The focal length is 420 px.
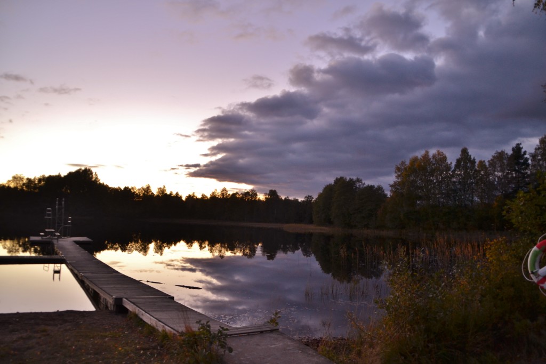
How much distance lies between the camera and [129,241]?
1224 inches

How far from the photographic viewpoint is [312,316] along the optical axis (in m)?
10.3

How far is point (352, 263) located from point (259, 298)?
851cm

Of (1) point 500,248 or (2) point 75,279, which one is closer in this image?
(1) point 500,248

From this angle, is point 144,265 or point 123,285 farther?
point 144,265

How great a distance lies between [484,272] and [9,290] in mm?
12281

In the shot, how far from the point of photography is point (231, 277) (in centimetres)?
1623

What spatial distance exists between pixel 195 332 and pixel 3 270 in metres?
13.7

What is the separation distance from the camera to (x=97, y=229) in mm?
46781

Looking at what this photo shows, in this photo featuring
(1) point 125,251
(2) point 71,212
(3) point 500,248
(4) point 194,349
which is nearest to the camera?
(4) point 194,349

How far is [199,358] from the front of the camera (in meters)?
4.68

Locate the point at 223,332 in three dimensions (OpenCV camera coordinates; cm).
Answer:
(-67, 202, 568)

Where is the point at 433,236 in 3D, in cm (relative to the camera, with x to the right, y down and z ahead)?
(1425, 487, 3744)

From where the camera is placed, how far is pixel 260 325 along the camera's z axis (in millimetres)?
6465

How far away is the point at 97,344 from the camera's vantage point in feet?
19.6

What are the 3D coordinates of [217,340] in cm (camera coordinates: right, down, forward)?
(-65, 188, 499)

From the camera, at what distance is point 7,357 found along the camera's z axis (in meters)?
5.29

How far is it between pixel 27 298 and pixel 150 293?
4136 millimetres

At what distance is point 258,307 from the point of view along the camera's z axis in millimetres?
11195

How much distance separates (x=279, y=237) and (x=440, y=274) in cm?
3551

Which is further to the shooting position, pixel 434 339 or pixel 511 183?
pixel 511 183

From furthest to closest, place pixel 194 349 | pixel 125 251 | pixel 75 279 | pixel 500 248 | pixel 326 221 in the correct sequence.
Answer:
pixel 326 221 > pixel 125 251 > pixel 75 279 > pixel 500 248 > pixel 194 349

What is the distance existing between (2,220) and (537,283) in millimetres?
62543
